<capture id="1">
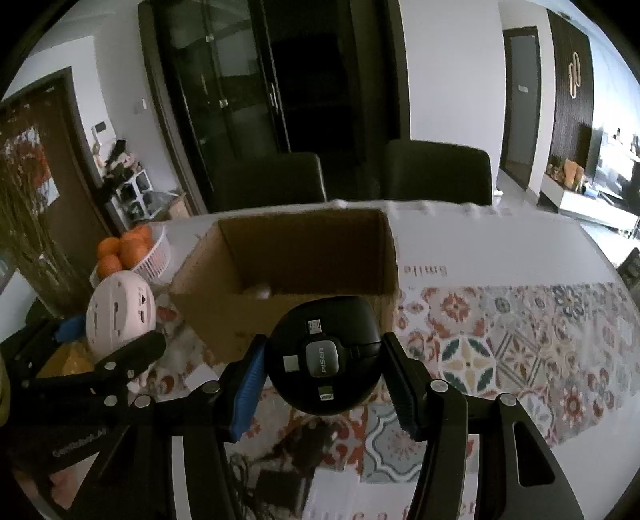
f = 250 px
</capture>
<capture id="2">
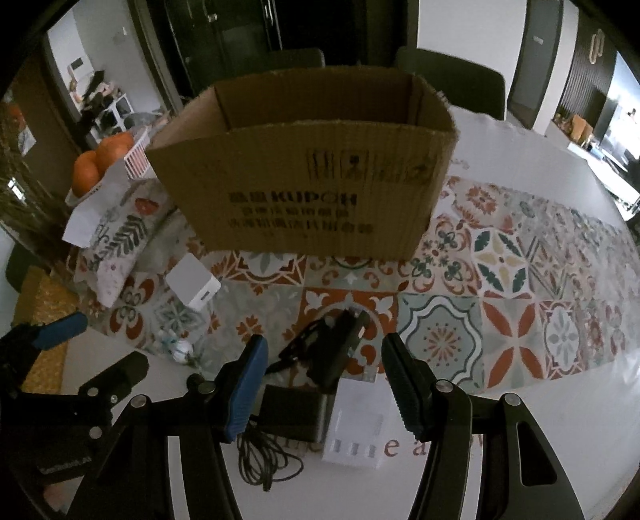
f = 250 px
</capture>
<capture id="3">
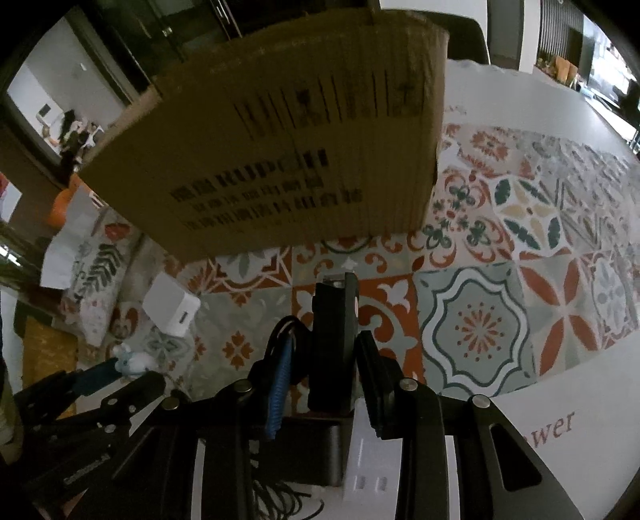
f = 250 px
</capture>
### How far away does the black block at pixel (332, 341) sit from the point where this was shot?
0.111 m

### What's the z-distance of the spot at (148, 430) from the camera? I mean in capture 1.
0.049 m

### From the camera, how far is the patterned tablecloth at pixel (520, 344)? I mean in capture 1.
0.273 m

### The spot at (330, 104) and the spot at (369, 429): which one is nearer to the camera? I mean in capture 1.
the spot at (369, 429)

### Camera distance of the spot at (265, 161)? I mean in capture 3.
0.118 m

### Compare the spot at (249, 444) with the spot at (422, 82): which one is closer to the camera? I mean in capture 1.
the spot at (249, 444)

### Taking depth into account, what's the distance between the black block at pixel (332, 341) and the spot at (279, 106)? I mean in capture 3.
0.109 m

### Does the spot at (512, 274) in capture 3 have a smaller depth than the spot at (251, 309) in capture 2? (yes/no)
yes

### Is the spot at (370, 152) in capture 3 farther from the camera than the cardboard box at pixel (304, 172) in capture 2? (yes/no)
no

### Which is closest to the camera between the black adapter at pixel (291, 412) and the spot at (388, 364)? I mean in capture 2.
the spot at (388, 364)

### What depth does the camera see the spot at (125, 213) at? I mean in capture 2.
0.249 m

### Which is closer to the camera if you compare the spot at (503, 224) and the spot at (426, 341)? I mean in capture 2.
the spot at (426, 341)

